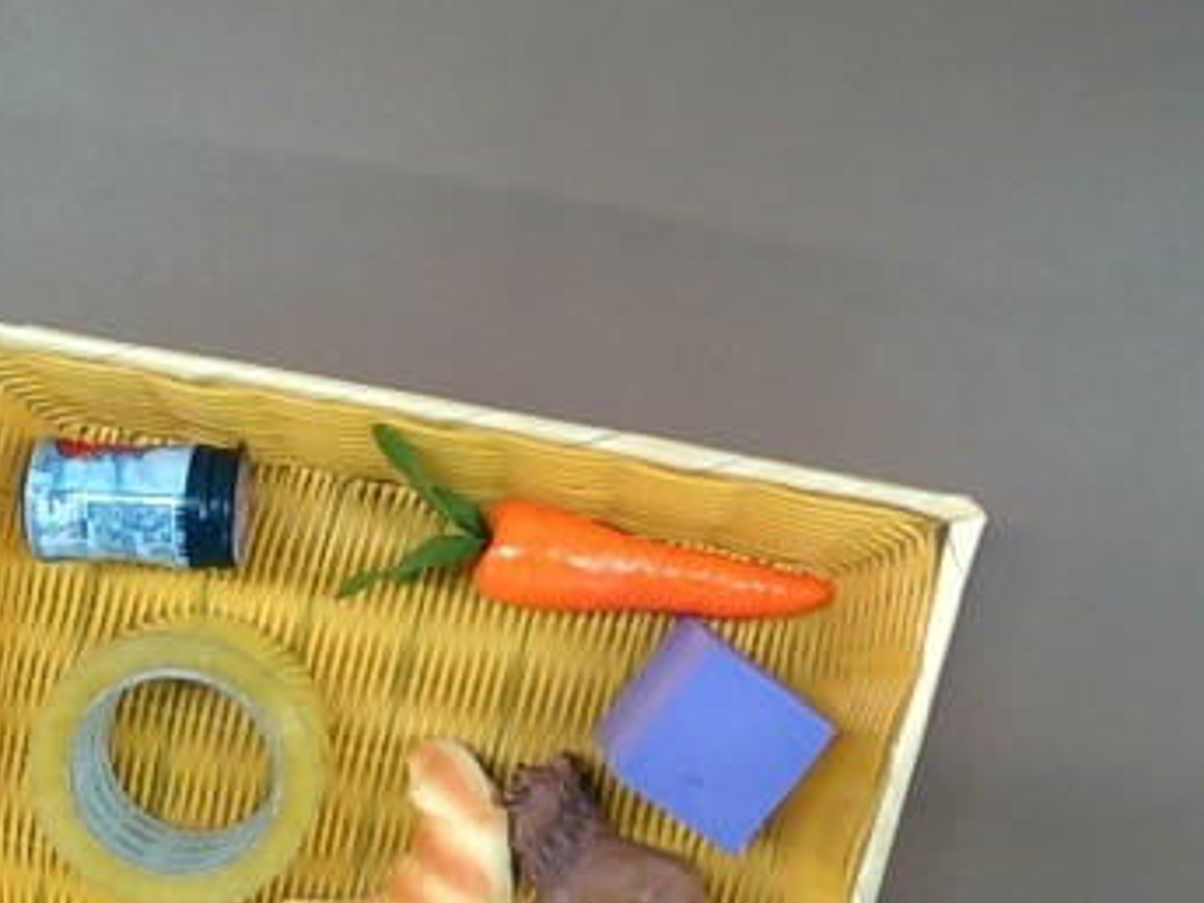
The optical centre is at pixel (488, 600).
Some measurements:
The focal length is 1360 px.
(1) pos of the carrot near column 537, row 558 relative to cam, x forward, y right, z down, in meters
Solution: (0.513, 0.018, -0.016)
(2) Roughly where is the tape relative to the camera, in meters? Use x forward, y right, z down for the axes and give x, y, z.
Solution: (0.526, -0.135, 0.101)
